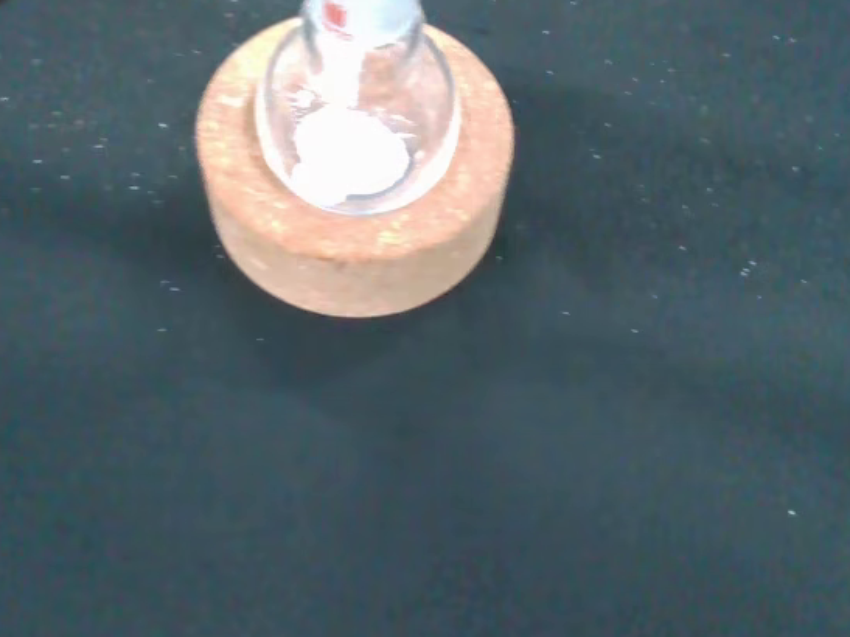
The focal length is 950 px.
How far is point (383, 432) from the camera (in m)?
0.23
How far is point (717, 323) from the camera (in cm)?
25.6
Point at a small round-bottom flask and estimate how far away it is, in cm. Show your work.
Position in the image: (356, 103)
Edge pixels: (258, 87), (454, 87)
Size in the image = 454 - 258 = 196 px
Physical size ≈ 4.7 cm
Depth = focal length * physical size / size in the image = 950 * 4.7 / 196 = 22.8 cm
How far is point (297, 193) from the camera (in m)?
0.22
